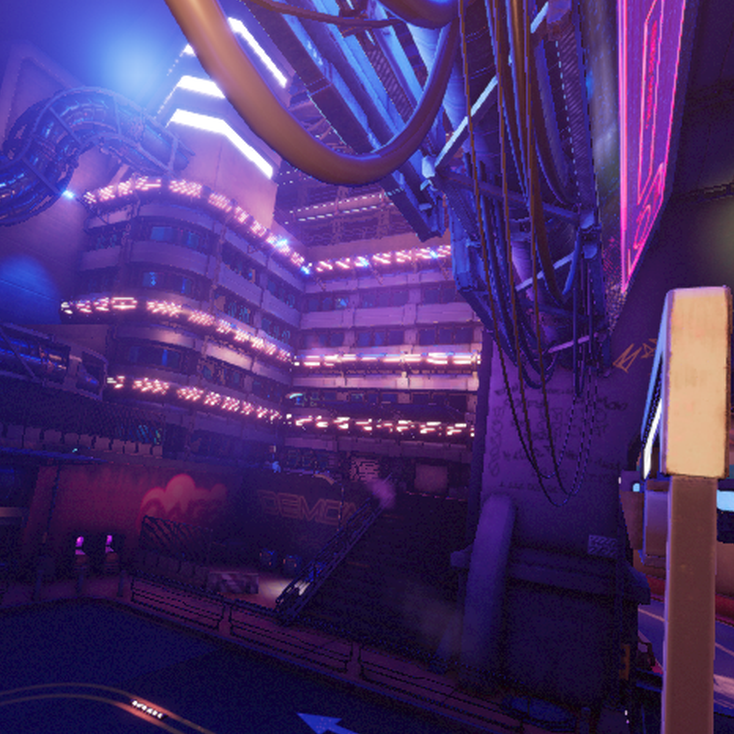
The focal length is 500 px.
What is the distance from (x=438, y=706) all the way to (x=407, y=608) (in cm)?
601

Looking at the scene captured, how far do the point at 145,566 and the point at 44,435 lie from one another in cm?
828

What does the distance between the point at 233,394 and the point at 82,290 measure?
12140mm

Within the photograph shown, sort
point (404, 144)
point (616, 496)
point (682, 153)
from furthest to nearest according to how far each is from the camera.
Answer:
point (616, 496), point (682, 153), point (404, 144)

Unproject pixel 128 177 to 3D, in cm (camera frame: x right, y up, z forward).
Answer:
(-1641, 1284, 3506)

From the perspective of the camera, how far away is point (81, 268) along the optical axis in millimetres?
33084

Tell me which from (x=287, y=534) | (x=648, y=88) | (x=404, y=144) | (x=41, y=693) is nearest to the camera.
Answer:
(x=404, y=144)

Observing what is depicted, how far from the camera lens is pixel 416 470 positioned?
3382 cm

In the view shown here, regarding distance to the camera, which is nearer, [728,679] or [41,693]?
[41,693]

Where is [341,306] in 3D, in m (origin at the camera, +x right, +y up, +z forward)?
(-2.13, 4.60, 40.16)

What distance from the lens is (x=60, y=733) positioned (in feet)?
33.2

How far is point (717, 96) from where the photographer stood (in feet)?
41.0

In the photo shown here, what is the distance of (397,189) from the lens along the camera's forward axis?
26.7ft

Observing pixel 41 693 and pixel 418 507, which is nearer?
pixel 41 693

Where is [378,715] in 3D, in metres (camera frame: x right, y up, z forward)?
(0.32, -9.53, 12.98)

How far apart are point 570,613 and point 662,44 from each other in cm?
1486

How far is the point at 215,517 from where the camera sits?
31439mm

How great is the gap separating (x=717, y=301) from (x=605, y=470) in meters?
15.8

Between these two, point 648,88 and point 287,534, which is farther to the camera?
point 287,534

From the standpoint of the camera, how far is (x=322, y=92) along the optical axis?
6274 millimetres

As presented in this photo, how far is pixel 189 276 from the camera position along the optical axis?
3143 centimetres

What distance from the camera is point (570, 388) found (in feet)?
59.0

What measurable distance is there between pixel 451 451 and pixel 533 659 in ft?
56.3
